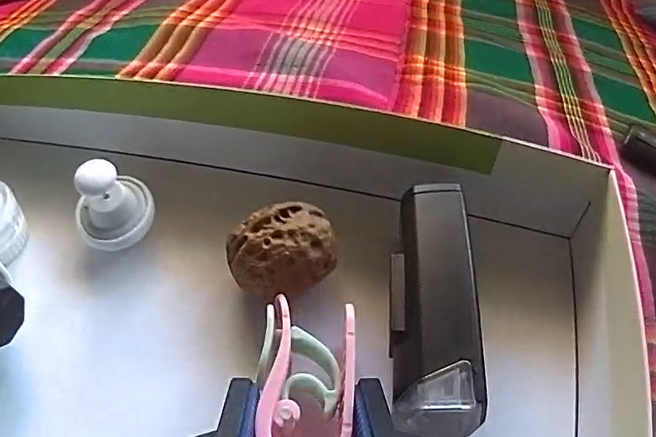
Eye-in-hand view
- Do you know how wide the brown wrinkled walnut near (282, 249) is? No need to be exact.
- 0.03 m.
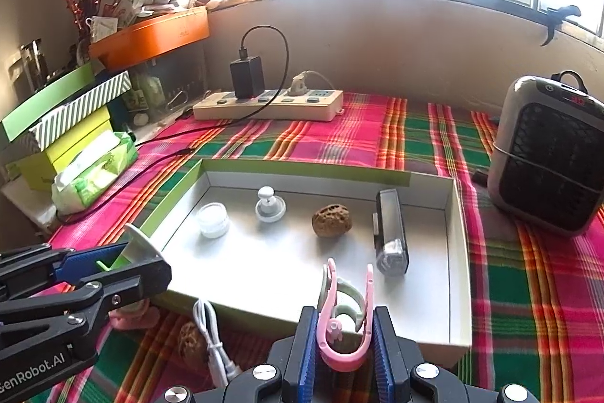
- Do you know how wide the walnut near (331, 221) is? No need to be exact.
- 0.03 m.
